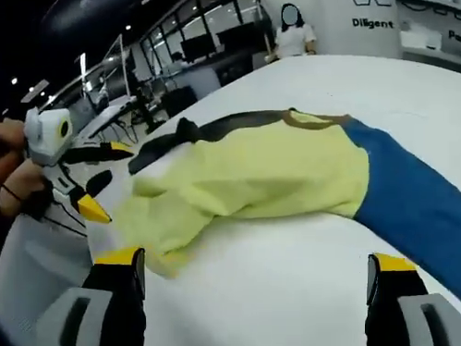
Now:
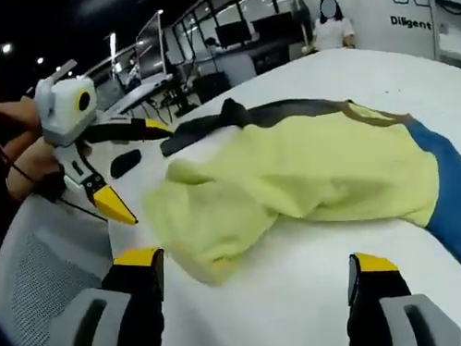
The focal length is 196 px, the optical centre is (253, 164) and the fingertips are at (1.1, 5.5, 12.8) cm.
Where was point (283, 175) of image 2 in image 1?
[226, 181]
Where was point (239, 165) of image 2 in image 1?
[190, 177]
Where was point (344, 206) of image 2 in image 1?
[275, 204]
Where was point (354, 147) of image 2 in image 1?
[288, 152]
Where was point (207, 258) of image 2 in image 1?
[161, 256]
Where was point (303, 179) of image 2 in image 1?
[243, 183]
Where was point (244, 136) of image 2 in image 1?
[195, 151]
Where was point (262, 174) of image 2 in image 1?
[208, 182]
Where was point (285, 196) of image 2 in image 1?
[227, 200]
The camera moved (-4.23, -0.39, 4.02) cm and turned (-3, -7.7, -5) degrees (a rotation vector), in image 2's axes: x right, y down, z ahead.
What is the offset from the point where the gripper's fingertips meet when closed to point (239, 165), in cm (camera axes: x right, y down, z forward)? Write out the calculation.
In image 1: (190, 177)
Lens distortion: too large to triangulate
Estimated depth ≈ 28.3 cm
Right of the camera = (x − centre x) × depth ÷ focal length = (239 − 253) × 28.3 ÷ 196 = -2.0 cm
Down from the camera = (y − centre y) × depth ÷ focal length = (165 − 164) × 28.3 ÷ 196 = 0.1 cm
Offset = (right, down, depth) − fingertips = (-2.0, 0.1, 28.3) − (1.1, 5.5, 12.8) = (-3.1, -5.4, 15.5) cm
Would the fingertips close on that exact spot? no
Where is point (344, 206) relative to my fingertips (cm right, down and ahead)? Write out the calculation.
In image 1: (275, 204)
Lens distortion: too large to triangulate
Estimated depth ≈ 17.0 cm
Right of the camera ≈ 8.7 cm
Down from the camera ≈ 4.1 cm
Offset = (right, down, depth) − fingertips = (8.7, 4.1, 17.0) − (1.1, 5.5, 12.8) = (7.6, -1.4, 4.2) cm
Would the fingertips close on that exact spot? no
